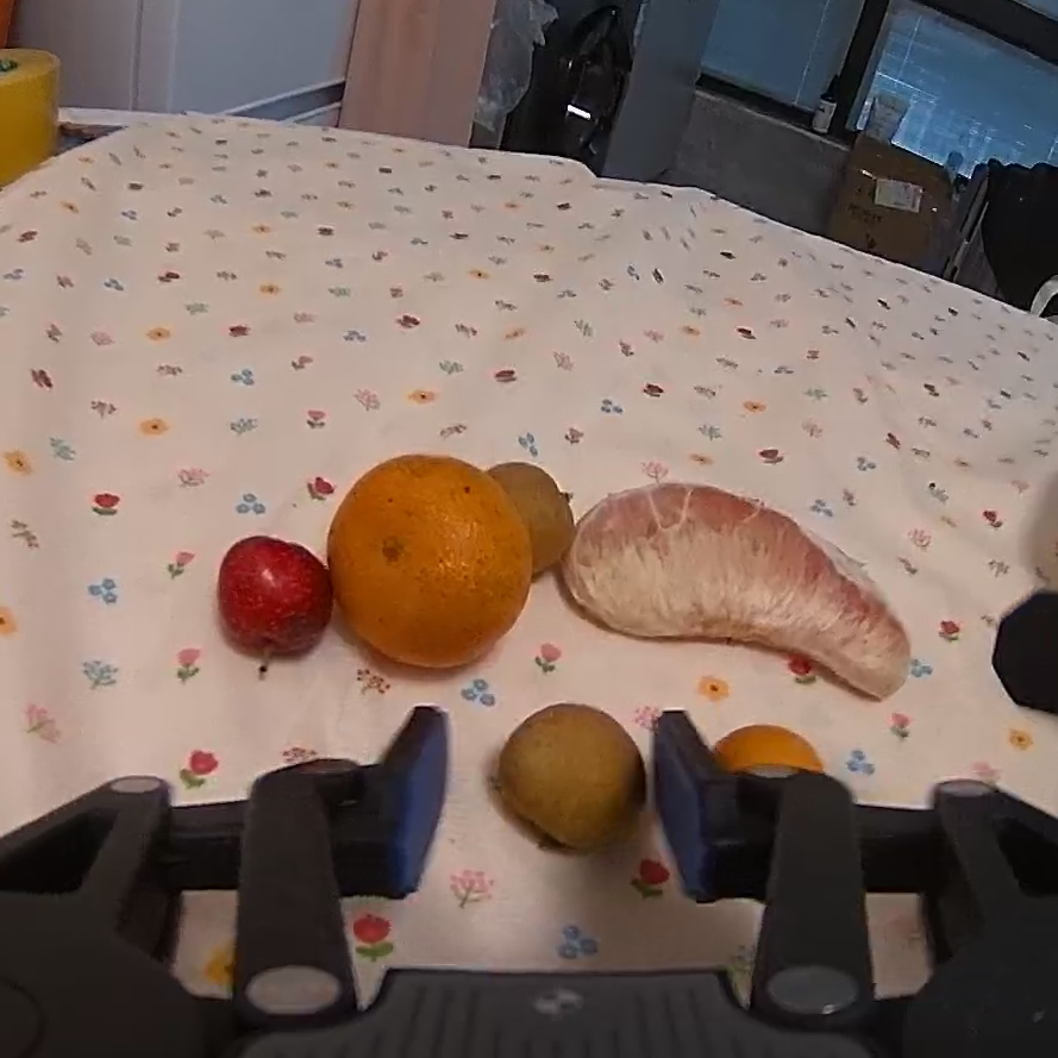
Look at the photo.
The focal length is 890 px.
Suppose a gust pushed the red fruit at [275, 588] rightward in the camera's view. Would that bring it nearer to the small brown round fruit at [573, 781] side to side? yes
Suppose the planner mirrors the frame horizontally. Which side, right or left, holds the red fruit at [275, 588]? right
